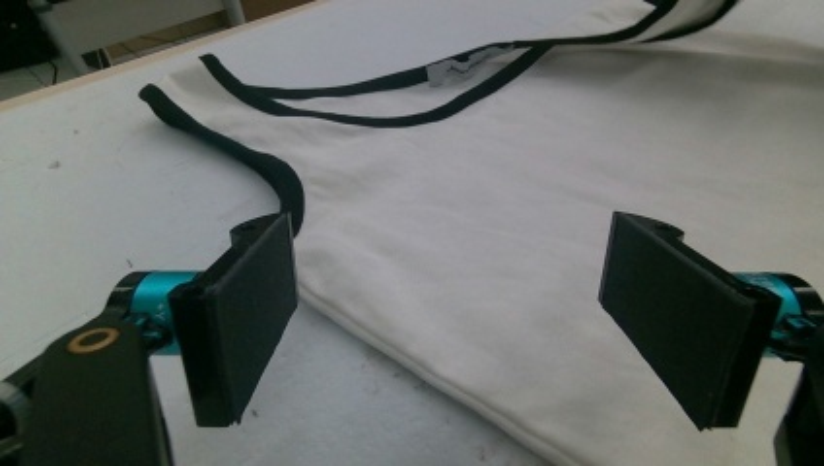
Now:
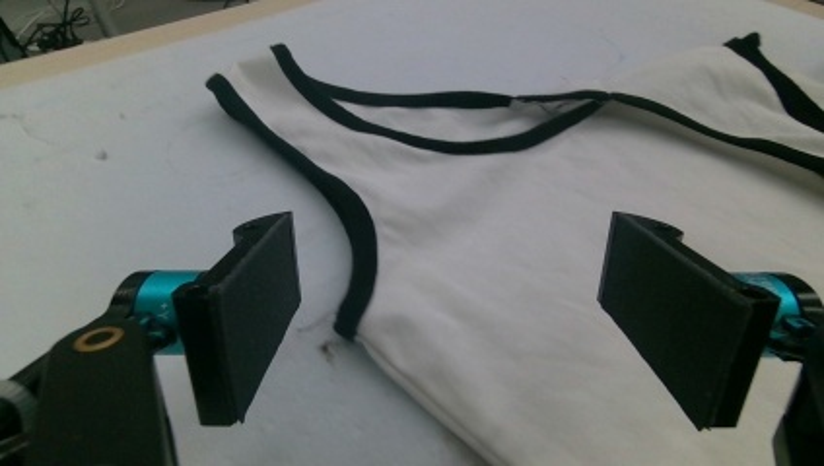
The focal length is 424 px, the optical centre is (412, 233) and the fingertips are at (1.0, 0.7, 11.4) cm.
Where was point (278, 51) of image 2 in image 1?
[207, 60]
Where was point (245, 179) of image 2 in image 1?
[187, 169]
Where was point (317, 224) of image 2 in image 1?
[253, 195]
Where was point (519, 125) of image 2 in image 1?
[442, 97]
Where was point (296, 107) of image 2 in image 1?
[229, 106]
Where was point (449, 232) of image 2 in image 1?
[378, 186]
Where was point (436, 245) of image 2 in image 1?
[364, 198]
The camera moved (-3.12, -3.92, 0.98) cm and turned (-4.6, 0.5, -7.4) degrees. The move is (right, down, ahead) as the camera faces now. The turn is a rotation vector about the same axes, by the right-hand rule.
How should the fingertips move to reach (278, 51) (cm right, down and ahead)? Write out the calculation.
Match in image 1: (207, 60)
Lens distortion: small
Corrected for the turn = (207, 60) rotated by (4.6, -0.5, 7.4) degrees = (221, -9)
Parallax in y = -9 − 51 = -60 px
Pixels from centre = -9 − 233 = -242 px
Depth = (focal length × move down − pixels from centre × move ahead) / parallax = (424 × (-3.92) − (-242) × 0.98) / (-60) = (-1662.08 − (-237.16)) / (-60) = -1424.92 / (-60) = 23.7 cm
Right of the camera = (x − centre x) × depth / focal length = (278 − 412) × 23.7 / 424 = -7.5 cm
Down from the camera = (y − centre y) × depth / focal length = (51 − 233) × 23.7 / 424 = -10.2 cm
Offset = (right, down, depth) − fingertips = (-7.5, -10.2, 23.7) − (1.0, 0.7, 11.4) = (-8.5, -10.9, 12.3) cm
If I closed now, would that point be between the fingertips? no
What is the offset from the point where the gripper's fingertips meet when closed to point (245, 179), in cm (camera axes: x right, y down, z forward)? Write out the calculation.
Match in image 1: (187, 169)
Lens distortion: small
Corrected for the turn = (187, 169) rotated by (4.6, -0.5, 7.4) degrees = (191, 104)
Parallax in y = 104 − 179 = -75 px
Pixels from centre = 104 − 233 = -129 px
Depth = (focal length × move down − pixels from centre × move ahead) / parallax = (424 × (-3.92) − (-129) × 0.98) / (-75) = (-1662.08 − (-126.42)) / (-75) = -1535.66 / (-75) = 20.5 cm
Right of the camera = (x − centre x) × depth / focal length = (245 − 412) × 20.5 / 424 = -8.1 cm
Down from the camera = (y − centre y) × depth / focal length = (179 − 233) × 20.5 / 424 = -2.6 cm
Offset = (right, down, depth) − fingertips = (-8.1, -2.6, 20.5) − (1.0, 0.7, 11.4) = (-9.1, -3.3, 9.1) cm
If I closed now, would that point be between the fingertips? no
